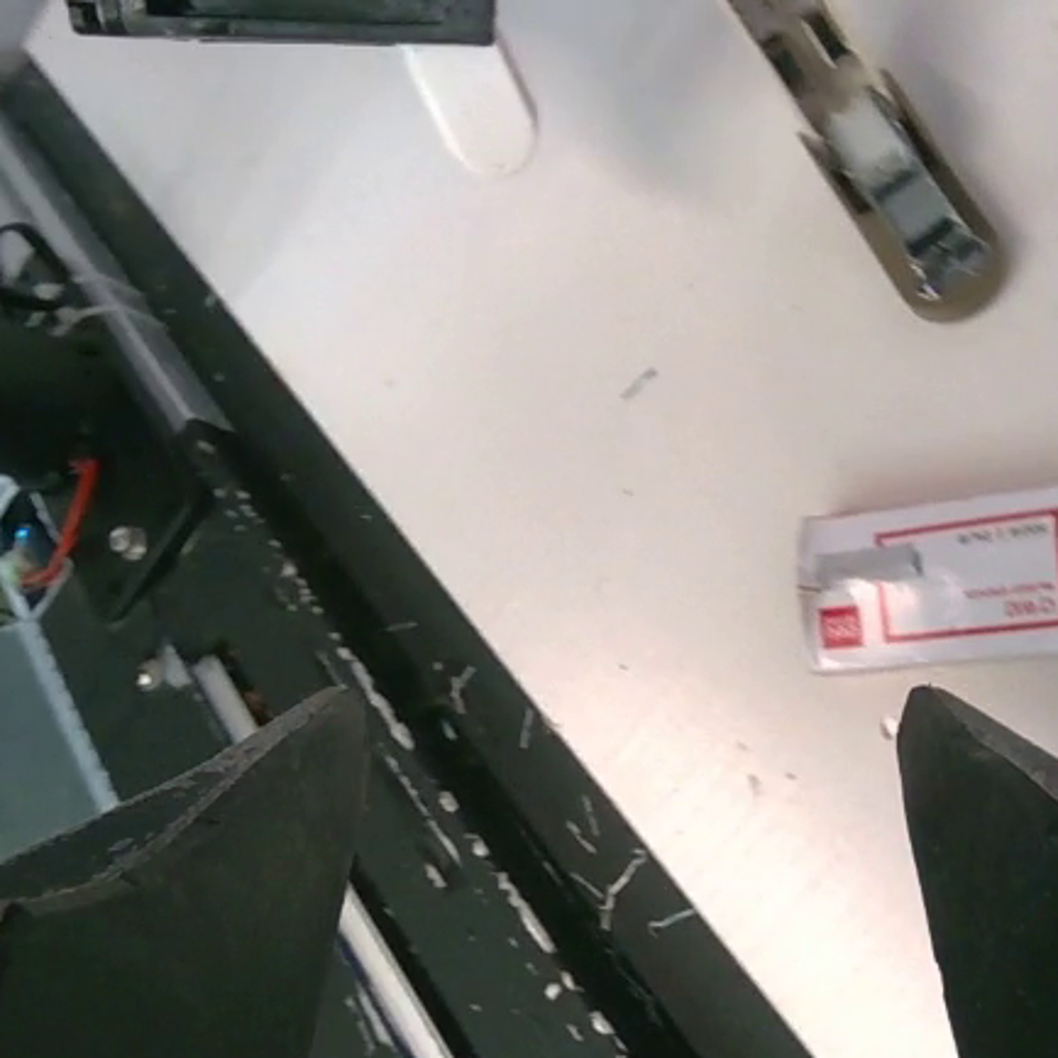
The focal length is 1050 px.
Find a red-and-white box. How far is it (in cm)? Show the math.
Pixel: (956, 580)
Edge pixels: (939, 503), (955, 659)
Apparent span = √((955 − 939)² + (659 − 503)²) = 157 px
Physical span ≈ 3.6 cm
Distance = focal length × physical span / apparent span = 1050 × 3.6 / 157 = 24.1 cm
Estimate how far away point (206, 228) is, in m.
0.439
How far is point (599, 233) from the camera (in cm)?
33.0
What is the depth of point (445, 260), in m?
0.363
